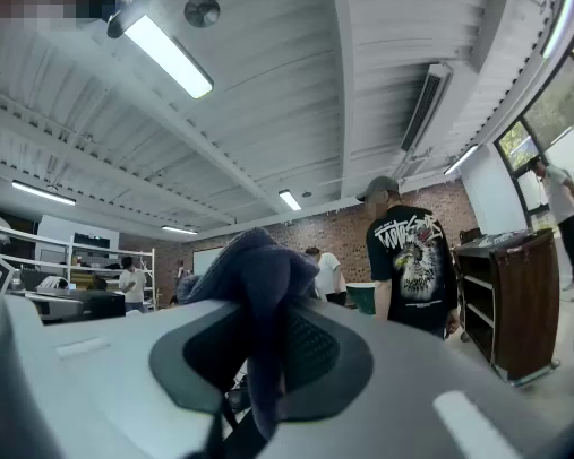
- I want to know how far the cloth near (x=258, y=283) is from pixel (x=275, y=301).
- 1.4 cm.
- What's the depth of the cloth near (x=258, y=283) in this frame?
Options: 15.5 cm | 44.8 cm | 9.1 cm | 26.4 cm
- 9.1 cm
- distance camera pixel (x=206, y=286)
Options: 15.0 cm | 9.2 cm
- 9.2 cm
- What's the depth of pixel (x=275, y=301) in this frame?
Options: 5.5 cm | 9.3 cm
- 9.3 cm
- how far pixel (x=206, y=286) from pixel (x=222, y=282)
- 1.0 cm.
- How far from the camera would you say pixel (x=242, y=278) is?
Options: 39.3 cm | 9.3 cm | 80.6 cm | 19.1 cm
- 9.3 cm
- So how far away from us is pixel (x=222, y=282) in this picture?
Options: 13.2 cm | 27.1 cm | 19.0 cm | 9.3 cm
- 9.3 cm
